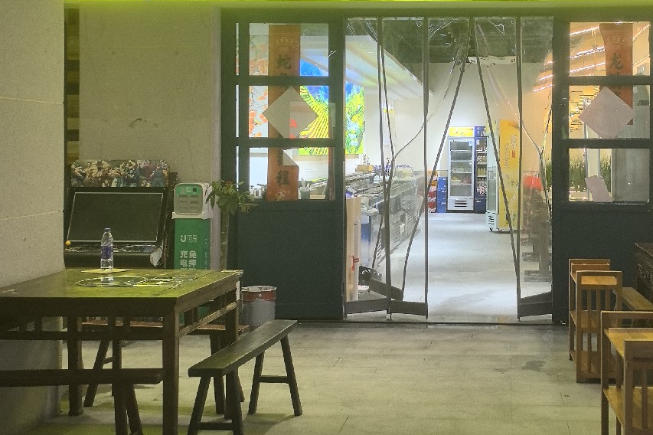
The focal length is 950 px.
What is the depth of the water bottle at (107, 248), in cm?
522.0
